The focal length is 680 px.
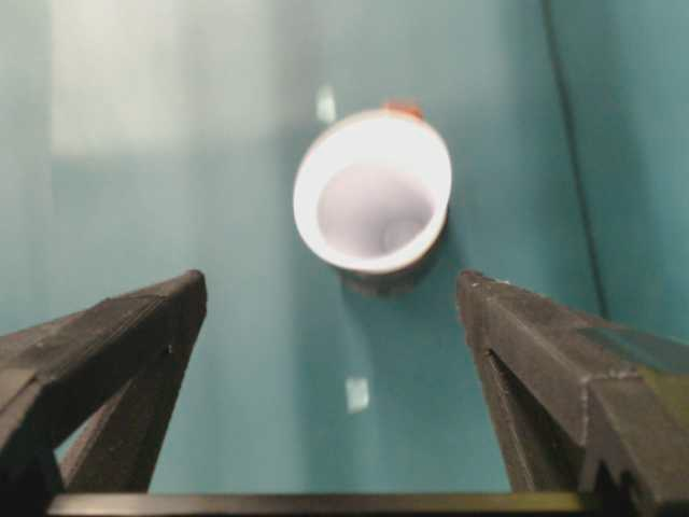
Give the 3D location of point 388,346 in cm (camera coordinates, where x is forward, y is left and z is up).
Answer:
(41.5, -1.8, -3.4)

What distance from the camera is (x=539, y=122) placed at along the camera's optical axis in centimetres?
45.2

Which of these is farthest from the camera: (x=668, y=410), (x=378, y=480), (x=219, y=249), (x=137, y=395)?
(x=219, y=249)

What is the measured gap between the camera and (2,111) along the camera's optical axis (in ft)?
1.57

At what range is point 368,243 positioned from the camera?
40.7 centimetres

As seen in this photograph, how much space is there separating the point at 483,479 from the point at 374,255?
147 mm

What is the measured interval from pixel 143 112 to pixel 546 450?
1.450 ft

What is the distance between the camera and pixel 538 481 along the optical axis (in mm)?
93

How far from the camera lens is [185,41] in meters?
0.49

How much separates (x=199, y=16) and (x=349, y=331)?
26.3 centimetres

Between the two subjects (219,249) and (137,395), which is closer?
(137,395)

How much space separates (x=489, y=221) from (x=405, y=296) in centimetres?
7.4

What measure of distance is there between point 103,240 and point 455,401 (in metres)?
0.25

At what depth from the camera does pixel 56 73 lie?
0.49 metres

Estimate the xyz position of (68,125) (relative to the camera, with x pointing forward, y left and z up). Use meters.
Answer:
(0.474, 0.205, 0.117)

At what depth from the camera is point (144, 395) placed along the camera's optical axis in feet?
0.34

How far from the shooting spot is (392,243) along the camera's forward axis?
1.378ft

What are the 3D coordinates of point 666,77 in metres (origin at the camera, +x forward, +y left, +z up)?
(0.457, -0.212, 0.146)

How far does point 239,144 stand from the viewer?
460 mm

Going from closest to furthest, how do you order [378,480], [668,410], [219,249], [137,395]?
1. [668,410]
2. [137,395]
3. [378,480]
4. [219,249]

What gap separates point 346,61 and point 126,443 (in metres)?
0.42

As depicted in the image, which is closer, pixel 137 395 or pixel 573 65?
pixel 137 395
